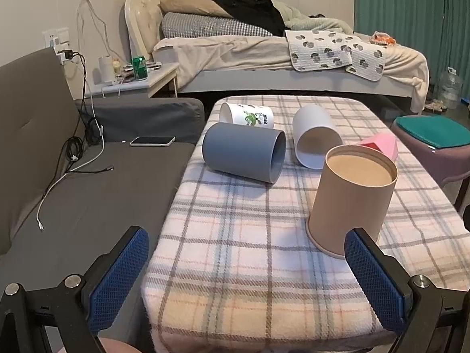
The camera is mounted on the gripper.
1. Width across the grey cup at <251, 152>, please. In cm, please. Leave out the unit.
6.6
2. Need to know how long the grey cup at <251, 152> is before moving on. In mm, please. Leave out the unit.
118
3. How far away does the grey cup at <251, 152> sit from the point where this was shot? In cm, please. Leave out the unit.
30.5
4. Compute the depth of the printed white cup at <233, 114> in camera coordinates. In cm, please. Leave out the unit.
39.0
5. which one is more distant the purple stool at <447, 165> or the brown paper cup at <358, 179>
purple stool
